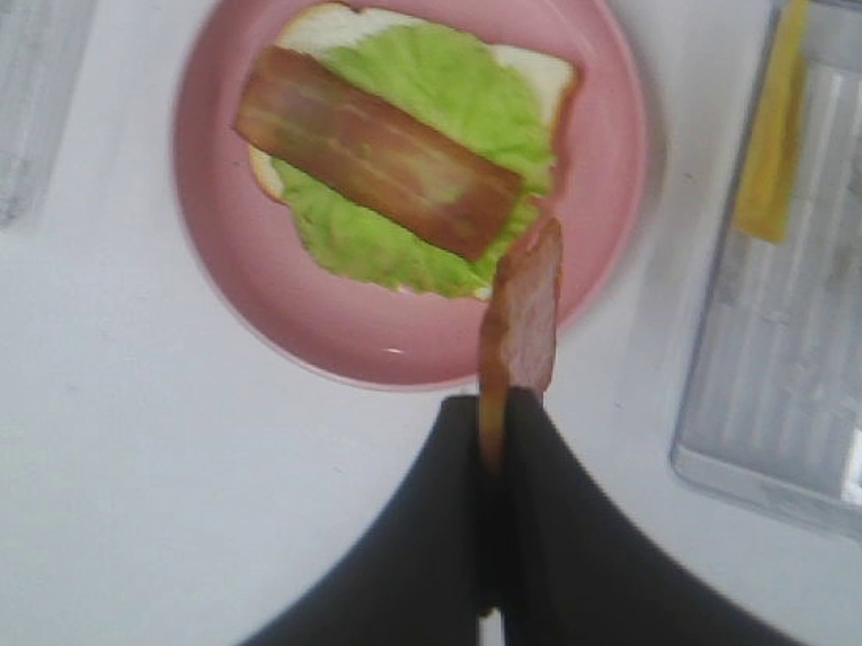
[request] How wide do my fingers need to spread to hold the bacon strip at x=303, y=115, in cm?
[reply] 4.4 cm
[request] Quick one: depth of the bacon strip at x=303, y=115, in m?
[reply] 0.333 m
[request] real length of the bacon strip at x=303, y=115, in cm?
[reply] 12.7 cm
